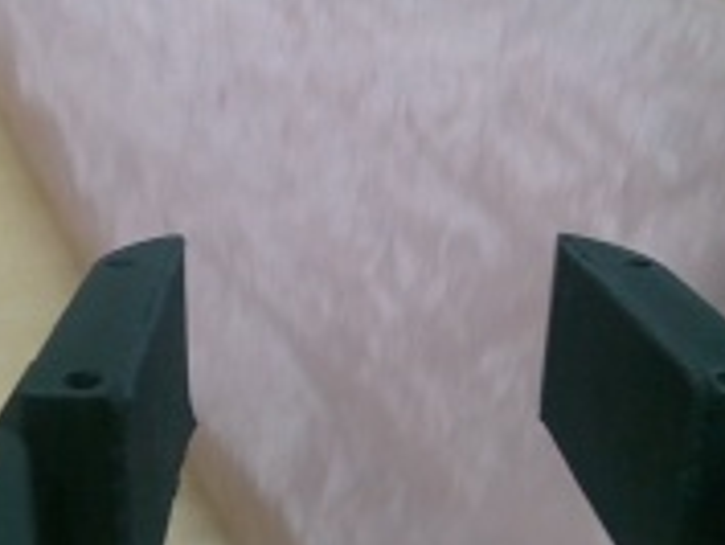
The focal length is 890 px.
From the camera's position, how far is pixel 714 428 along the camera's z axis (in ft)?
0.256

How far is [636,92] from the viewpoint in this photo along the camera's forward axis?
36.0cm

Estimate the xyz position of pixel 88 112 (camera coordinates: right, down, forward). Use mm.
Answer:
(-92, -53, 289)

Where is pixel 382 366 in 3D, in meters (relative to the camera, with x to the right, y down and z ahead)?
(0.005, 0.026, 0.245)

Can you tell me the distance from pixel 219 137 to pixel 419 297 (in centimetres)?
9.0

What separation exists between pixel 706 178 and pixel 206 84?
181 mm

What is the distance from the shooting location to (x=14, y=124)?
28.2cm

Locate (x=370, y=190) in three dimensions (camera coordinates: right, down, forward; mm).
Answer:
(2, -27, 292)

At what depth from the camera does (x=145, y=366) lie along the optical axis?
8.0 centimetres

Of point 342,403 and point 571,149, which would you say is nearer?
point 342,403

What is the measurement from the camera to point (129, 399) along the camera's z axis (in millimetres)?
74

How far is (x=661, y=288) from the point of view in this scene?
96mm

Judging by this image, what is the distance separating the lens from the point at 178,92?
0.308 m

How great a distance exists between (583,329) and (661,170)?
0.241 m

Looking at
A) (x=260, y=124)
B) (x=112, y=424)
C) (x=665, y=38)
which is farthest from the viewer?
(x=665, y=38)

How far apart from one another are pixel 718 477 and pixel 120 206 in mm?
214

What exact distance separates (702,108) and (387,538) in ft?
0.760

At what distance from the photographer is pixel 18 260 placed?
9.70 inches

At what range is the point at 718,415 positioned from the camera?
0.255ft

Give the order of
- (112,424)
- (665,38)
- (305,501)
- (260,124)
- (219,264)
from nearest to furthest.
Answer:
1. (112,424)
2. (305,501)
3. (219,264)
4. (260,124)
5. (665,38)

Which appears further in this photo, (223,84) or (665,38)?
(665,38)

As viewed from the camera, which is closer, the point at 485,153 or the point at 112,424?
the point at 112,424

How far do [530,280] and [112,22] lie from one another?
7.18 inches
